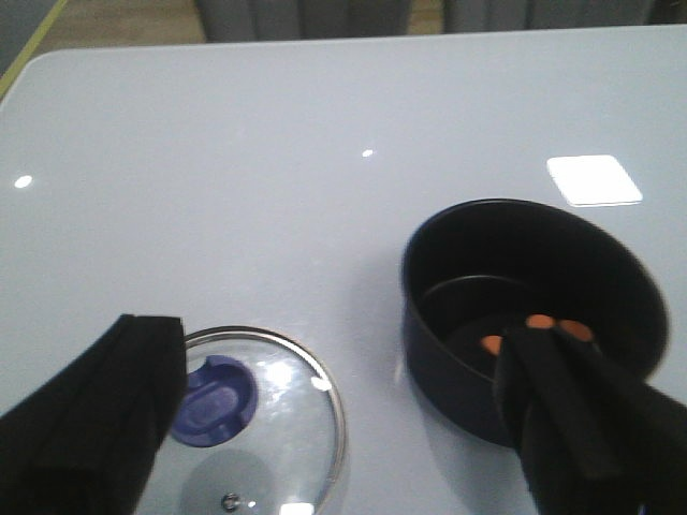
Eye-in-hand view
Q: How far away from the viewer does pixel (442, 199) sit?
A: 545 millimeters
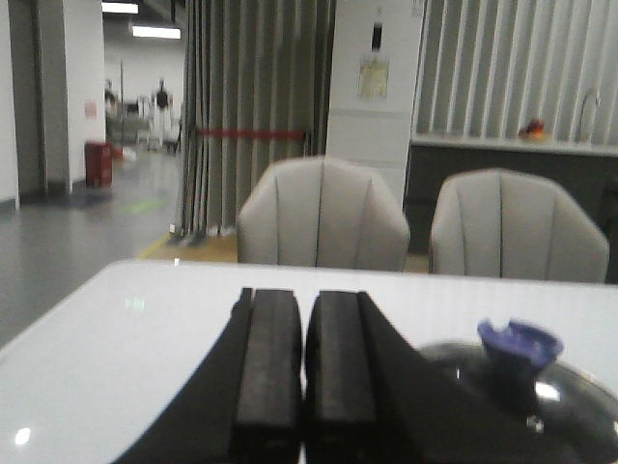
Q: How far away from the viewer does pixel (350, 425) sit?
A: 80 millimeters
